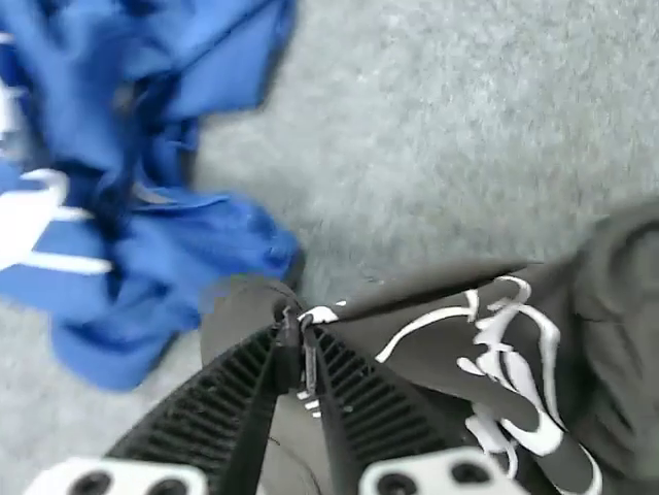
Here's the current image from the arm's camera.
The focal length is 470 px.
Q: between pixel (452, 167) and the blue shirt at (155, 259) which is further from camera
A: pixel (452, 167)
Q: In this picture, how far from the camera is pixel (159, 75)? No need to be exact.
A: I'd estimate 21 cm.
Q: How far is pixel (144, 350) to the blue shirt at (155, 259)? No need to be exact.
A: My estimate is 5 cm.
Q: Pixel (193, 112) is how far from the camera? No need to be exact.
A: I'd estimate 21 cm.
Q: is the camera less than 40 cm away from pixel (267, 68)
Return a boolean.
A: True
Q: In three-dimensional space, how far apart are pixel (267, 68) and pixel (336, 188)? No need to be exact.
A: ~6 cm
